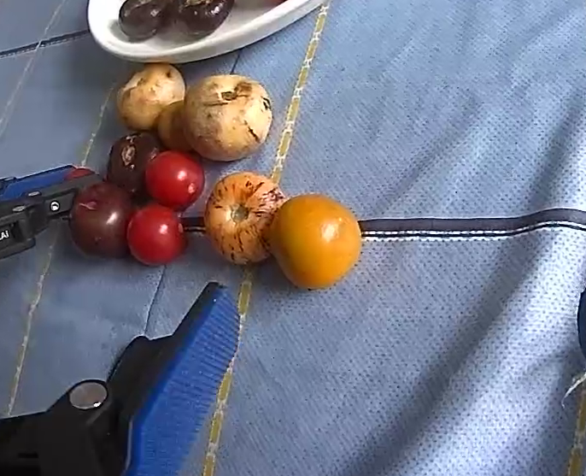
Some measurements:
So how much further back is point (42, 46) than point (504, 249), then?

242 millimeters

I need to know which of point (454, 426) and point (301, 270) is farther from the camera.

point (301, 270)

is point (542, 51) closer than 90 millimeters to the camera
Write 1 for yes and 0 for no.

0

Tell me the distance from the viewpoint to point (283, 449).

210 millimeters

the depth at point (386, 303)?

214 millimeters

Calculate the distance from point (42, 46) to point (454, 426).

466 millimeters

